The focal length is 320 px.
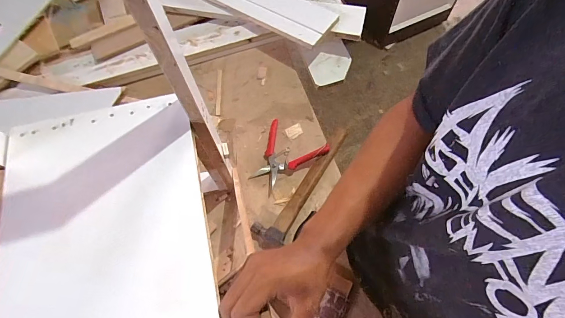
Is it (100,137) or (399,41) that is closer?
(100,137)

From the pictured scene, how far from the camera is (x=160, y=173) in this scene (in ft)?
1.310

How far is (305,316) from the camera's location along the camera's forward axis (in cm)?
33.4

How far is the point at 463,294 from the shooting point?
0.962ft

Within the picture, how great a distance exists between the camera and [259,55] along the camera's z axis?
82.7 cm

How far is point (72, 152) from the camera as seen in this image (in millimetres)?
410

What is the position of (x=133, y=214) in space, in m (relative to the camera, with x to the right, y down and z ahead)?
(-0.180, 0.067, 0.380)

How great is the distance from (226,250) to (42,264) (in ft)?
1.137

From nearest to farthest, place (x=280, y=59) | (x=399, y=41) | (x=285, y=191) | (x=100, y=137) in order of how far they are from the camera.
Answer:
(x=100, y=137) → (x=285, y=191) → (x=280, y=59) → (x=399, y=41)

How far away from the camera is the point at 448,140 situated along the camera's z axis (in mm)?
282

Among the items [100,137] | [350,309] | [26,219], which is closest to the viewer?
[26,219]

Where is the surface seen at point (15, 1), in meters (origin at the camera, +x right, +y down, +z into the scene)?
(-0.723, -0.427, 0.853)

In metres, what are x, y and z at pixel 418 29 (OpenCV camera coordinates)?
(0.687, -0.657, 1.598)

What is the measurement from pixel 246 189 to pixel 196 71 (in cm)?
35.3

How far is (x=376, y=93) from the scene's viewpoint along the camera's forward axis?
155.0 cm

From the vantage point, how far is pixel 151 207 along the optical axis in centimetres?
38.4

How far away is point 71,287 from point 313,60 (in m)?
0.703

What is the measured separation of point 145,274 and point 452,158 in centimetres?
33.9

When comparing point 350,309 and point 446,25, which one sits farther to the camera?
point 446,25

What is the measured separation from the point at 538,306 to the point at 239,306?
248 mm

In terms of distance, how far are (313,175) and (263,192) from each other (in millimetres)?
117

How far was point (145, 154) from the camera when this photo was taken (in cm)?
41.5

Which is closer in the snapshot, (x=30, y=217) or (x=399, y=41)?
(x=30, y=217)
